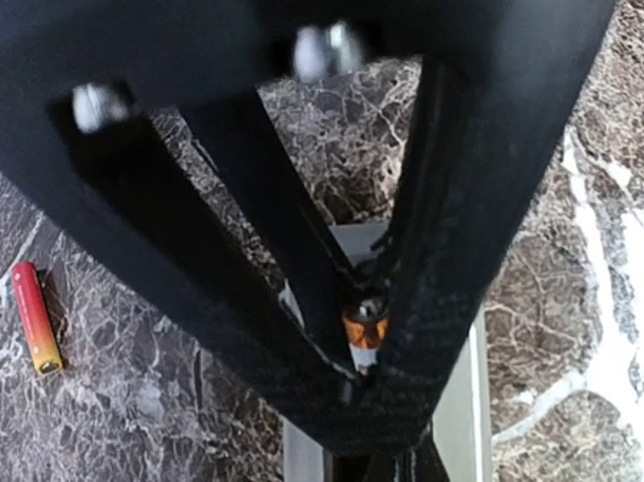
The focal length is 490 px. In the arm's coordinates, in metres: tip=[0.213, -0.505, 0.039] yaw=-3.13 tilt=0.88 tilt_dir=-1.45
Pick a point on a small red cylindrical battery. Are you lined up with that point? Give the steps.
Small red cylindrical battery: pixel (39, 334)
Spot straight below the gripper: (418, 444)
Error right in the picture ≈ -0.127 m
Error up in the picture ≈ 0.023 m
Picture right, in the arm's axes = (cos(yaw), sin(yaw)) = (cos(-3.13), sin(-3.13)) = (-1.000, -0.012)
Picture up, in the arm's axes = (-sin(yaw), cos(yaw)) = (0.012, -1.000)
Move = error right * picture right + error up * picture up = -0.127 * (-1.000, -0.012) + 0.023 * (0.012, -1.000) = (0.127, -0.021) m
Target = tip + move = (0.213, -0.505) + (0.127, -0.021) = (0.340, -0.526) m
Length of the move = sqrt(0.127^2 + (-0.021)^2) = 0.129 m
Lined up (within 0.02 m)? 0.129 >= 0.02, so no
